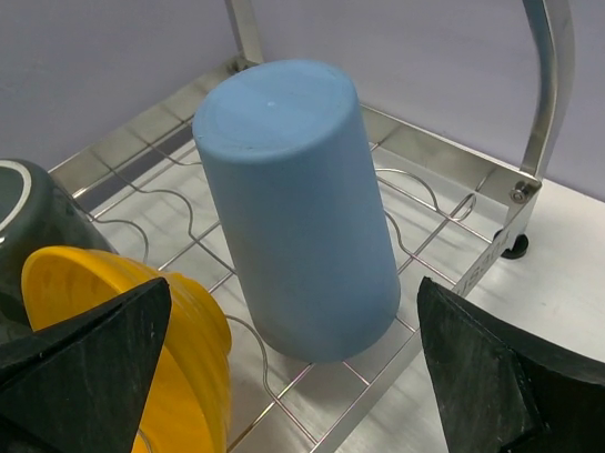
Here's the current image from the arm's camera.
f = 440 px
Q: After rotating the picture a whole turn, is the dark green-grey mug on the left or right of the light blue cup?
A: Left
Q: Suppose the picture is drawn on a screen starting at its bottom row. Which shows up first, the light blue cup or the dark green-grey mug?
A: The dark green-grey mug
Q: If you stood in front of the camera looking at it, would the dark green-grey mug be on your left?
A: No
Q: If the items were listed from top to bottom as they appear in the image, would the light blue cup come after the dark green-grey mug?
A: No
